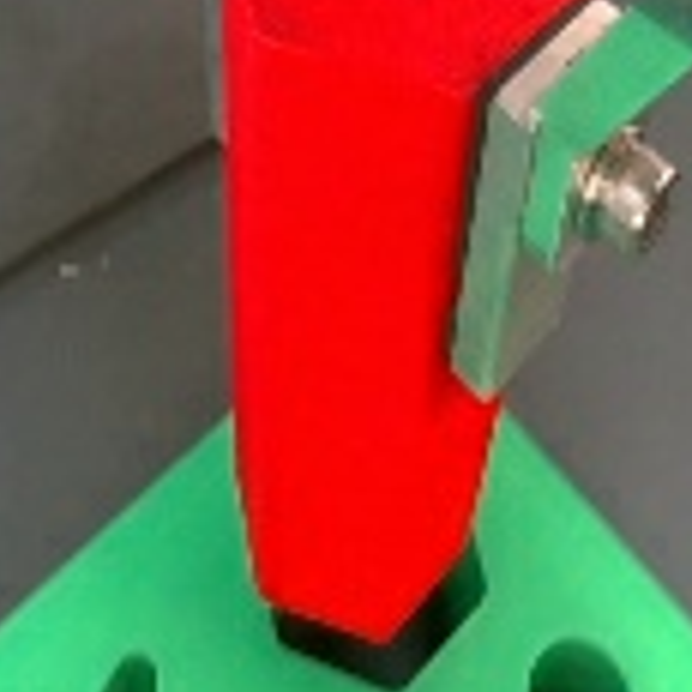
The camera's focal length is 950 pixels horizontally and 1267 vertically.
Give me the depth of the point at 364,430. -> 151 millimetres
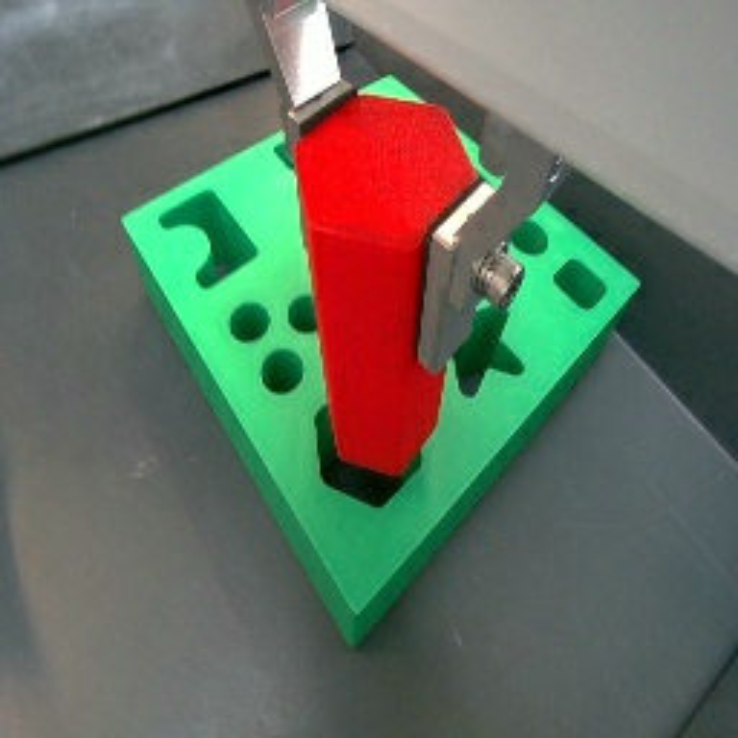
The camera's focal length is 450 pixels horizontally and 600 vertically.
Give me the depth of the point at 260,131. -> 413 millimetres
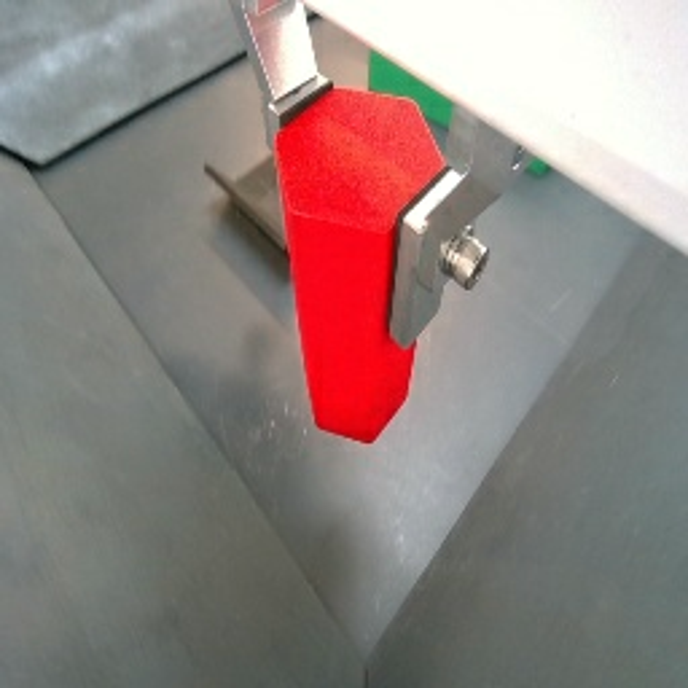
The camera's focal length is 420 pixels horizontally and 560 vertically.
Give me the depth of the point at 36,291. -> 306 millimetres
